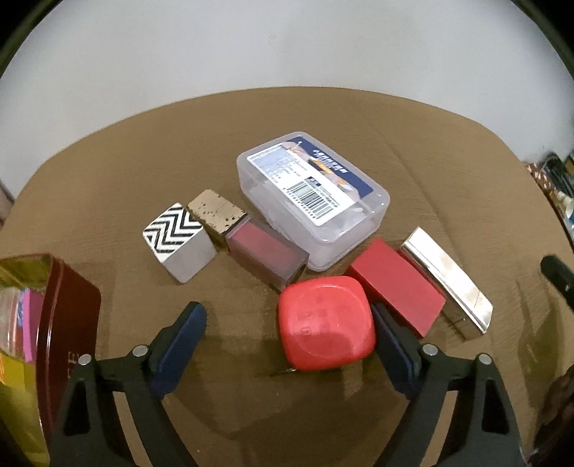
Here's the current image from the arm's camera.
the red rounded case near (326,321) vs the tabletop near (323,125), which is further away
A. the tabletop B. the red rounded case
A
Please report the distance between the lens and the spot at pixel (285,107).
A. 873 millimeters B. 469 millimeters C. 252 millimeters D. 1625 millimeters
C
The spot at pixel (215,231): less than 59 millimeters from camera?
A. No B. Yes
A
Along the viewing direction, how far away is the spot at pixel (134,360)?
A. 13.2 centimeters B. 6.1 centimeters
B
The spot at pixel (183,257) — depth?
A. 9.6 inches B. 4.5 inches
B
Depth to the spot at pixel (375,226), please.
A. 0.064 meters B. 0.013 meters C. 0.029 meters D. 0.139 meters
D
